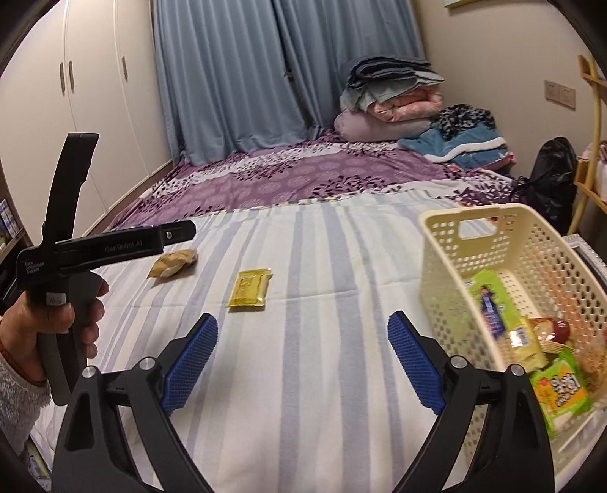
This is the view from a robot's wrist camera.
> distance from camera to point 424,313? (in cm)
I'd estimate 24 cm.
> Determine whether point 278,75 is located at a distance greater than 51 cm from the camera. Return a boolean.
true
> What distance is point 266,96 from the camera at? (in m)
Around 1.24 m.
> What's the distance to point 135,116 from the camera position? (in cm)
Its depth is about 94 cm.
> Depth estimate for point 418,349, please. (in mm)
Roughly 80 mm.
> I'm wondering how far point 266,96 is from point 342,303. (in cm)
~143 cm
